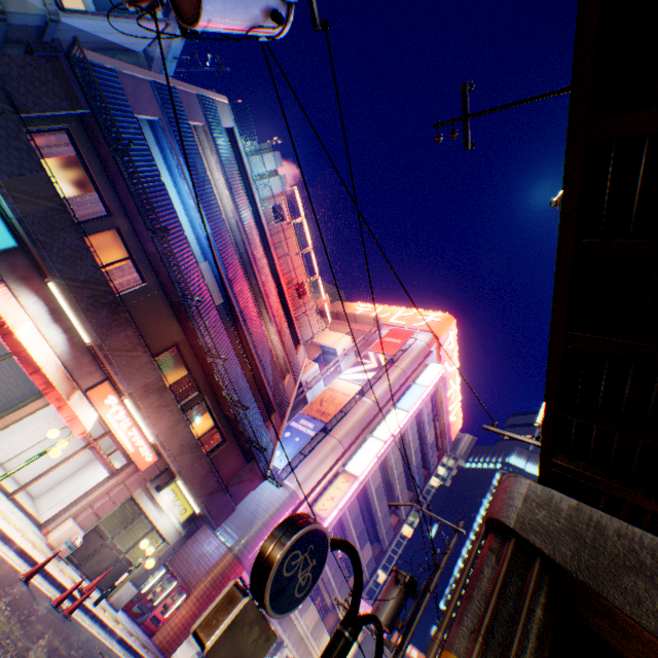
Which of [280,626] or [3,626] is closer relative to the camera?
[3,626]

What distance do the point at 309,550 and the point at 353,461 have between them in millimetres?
22621

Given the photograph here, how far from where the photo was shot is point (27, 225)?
29.3ft

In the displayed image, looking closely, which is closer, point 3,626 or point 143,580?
point 3,626

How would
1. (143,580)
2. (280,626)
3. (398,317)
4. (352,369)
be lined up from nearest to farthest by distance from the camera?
1. (143,580)
2. (280,626)
3. (352,369)
4. (398,317)

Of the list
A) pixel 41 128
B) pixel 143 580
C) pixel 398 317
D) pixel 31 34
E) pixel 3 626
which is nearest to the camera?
pixel 3 626

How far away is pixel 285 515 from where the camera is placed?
1962cm

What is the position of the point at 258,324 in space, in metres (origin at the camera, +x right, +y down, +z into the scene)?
(-3.98, -0.26, 18.59)

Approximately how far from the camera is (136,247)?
1213 cm

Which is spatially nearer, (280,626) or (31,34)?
(31,34)

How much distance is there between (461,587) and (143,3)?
12519 mm

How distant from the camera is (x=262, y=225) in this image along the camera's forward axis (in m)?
21.9

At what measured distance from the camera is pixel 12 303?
9.62 metres

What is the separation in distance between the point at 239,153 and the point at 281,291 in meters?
9.26

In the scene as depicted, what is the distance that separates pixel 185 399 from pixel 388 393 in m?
16.6

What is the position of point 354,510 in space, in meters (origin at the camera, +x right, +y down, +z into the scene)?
(1.92, 13.83, 25.08)

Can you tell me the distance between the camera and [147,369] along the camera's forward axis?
11773 millimetres

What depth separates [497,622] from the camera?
260 inches

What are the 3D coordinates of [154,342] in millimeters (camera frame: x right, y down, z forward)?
(-6944, 553, 13109)

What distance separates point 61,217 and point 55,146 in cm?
287

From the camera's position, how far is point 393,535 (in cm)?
3097

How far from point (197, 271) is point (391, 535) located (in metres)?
29.7

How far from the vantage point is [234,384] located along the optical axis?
1516 centimetres
